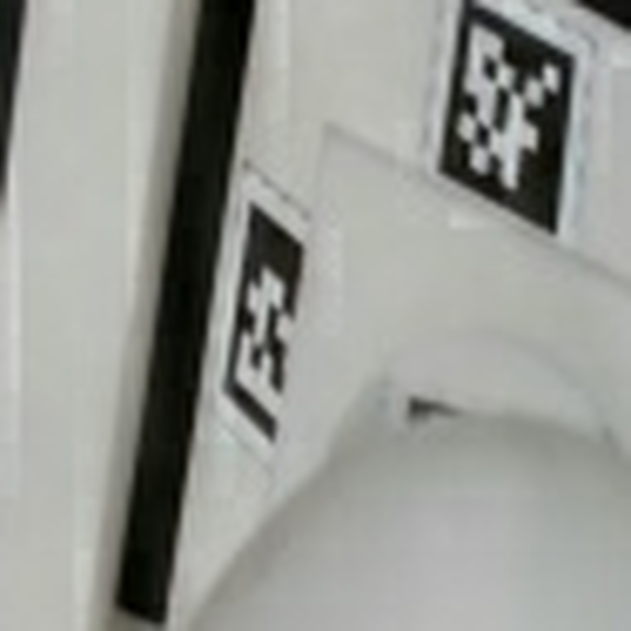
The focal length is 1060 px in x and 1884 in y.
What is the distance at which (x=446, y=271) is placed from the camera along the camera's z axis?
13.1 centimetres

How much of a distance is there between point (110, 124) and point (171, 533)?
0.171 feet

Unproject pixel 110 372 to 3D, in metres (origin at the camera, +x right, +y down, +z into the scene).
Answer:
(-0.033, 0.005, 0.176)

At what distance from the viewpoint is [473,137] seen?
174mm

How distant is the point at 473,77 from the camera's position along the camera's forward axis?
0.580 ft

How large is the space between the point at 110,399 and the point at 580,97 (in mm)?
83

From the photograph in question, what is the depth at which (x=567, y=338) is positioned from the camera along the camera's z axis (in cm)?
13.1

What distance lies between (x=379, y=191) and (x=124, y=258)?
58 mm

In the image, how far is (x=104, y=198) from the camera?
173 mm

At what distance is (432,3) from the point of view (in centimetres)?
18.0

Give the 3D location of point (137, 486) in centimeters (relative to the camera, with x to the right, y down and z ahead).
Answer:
(-3.3, 1.8, 20.3)

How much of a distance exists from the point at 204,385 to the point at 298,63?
0.04 metres

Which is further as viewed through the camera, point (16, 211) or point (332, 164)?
point (16, 211)

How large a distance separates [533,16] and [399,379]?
67mm

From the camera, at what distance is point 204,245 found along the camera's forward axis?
196mm

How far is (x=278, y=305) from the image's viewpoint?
0.623 feet

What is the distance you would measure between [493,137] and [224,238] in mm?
50

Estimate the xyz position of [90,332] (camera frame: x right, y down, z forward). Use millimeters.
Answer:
(-36, 2, 176)

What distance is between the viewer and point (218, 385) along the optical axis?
0.639 feet
